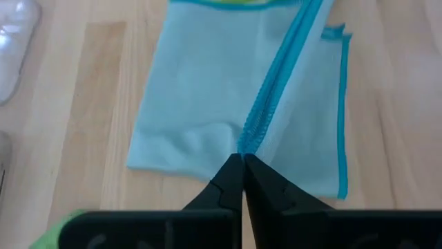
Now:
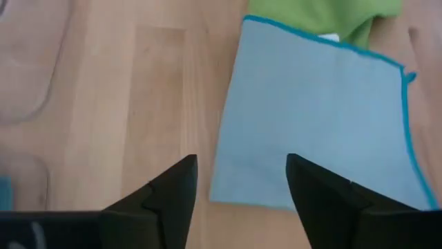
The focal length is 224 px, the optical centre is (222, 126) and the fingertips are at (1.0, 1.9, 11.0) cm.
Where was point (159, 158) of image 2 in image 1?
[94, 130]
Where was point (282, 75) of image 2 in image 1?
[205, 48]
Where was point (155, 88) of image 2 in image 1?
[96, 75]
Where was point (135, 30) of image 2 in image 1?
[85, 28]
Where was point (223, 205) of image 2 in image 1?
[139, 170]
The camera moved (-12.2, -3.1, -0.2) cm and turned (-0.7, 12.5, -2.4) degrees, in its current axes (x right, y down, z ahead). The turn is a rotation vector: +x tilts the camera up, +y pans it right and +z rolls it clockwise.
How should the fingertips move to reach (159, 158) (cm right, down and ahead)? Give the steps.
Same point in image 1: (94, 130)
Lens distortion: small
Without the rotation = (94, 130) rotated by (0.7, -12.5, 2.4) degrees = (19, 120)
Disparity in x = 19 − 159 = -140 px
Pixels from centre = 19 − 222 = -203 px
Depth = (focal length × move right − pixels from centre × move ahead) / disparity = (224 × (-12.2) − (-203) × (-0.2)) / (-140) = (-2732.8 − 40.6) / (-140) = -2773.4 / (-140) = 19.8 cm
Right of the camera = (x − centre x) × depth / focal length = (159 − 222) × 19.8 / 224 = -5.6 cm
Down from the camera = (y − centre y) × depth / focal length = (158 − 126) × 19.8 / 224 = 2.8 cm
From the fingertips = (right, down, depth) − fingertips = (-5.6, 2.8, 19.8) − (1.0, 1.9, 11.0) = (-6.6, 0.9, 8.8) cm
Would the fingertips close on that exact spot? no
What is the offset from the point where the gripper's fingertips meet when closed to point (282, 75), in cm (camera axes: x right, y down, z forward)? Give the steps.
Same point in image 1: (205, 48)
Lens distortion: small
Without the rotation = (205, 48) rotated by (0.7, -12.5, 2.4) degrees = (158, 40)
Disparity in x = 158 − 282 = -124 px
Pixels from centre = 158 − 222 = -64 px
Depth = (focal length × move right − pixels from centre × move ahead) / disparity = (224 × (-12.2) − (-64) × (-0.2)) / (-124) = (-2732.8 − 12.8) / (-124) = -2745.6 / (-124) = 22.1 cm
Right of the camera = (x − centre x) × depth / focal length = (282 − 222) × 22.1 / 224 = 5.9 cm
Down from the camera = (y − centre y) × depth / focal length = (75 − 126) × 22.1 / 224 = -5.0 cm
From the fingertips = (right, down, depth) − fingertips = (5.9, -5.0, 22.1) − (1.0, 1.9, 11.0) = (4.9, -6.9, 11.1) cm
Would the fingertips close on that exact spot? no
